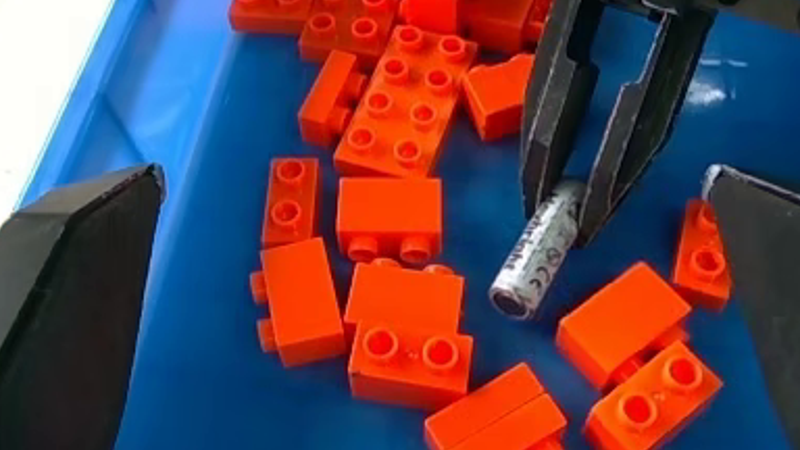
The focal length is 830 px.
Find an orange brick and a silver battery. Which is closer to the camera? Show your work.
Orange brick: at (644, 411), depth ≈ 18.9 cm
Silver battery: at (523, 280), depth ≈ 21.2 cm
Compare the depths: 18.9 < 21.2
Closer: orange brick
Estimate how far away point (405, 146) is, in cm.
24.4
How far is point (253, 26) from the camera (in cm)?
28.6
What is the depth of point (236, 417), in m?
0.211
